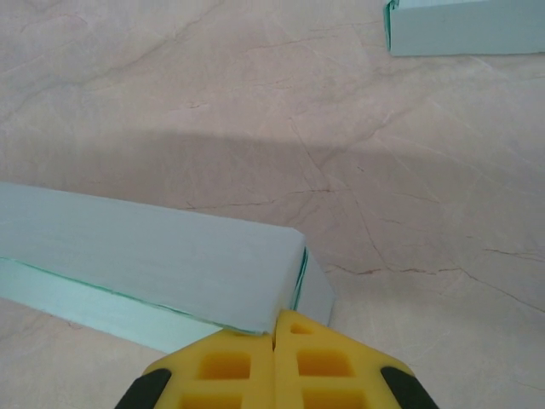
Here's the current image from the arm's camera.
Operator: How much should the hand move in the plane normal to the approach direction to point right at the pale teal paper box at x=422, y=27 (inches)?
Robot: Move 3.2 in right and 3.1 in up.
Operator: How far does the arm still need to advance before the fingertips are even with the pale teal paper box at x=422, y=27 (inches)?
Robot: 5.4 in or so.
